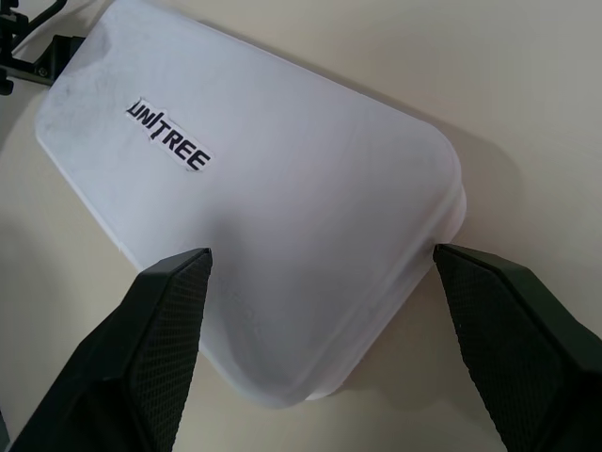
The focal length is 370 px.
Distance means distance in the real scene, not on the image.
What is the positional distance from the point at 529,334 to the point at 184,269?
0.068m

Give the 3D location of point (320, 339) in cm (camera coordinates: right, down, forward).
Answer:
(0.6, 2.9, 9.5)

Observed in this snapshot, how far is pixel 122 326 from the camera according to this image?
0.063 m

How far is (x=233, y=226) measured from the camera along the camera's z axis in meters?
0.111

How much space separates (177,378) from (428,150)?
0.261 ft

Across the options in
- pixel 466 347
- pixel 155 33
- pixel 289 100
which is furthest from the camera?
pixel 155 33

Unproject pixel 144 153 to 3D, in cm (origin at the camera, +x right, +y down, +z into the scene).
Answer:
(-5.9, -2.8, 14.4)

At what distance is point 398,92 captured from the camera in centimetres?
12.4

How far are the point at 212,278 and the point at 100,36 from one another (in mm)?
156

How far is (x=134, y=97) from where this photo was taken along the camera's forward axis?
6.27 inches

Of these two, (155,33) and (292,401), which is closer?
(292,401)

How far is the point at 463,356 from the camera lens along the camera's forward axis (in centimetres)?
8.2

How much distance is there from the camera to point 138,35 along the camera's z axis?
0.576 feet

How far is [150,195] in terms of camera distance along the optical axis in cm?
13.4

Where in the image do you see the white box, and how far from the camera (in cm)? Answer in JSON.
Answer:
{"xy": [273, 217], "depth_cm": 10.5}

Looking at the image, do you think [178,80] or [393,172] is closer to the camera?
[393,172]

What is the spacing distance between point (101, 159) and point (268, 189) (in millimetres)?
88

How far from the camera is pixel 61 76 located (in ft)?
0.641
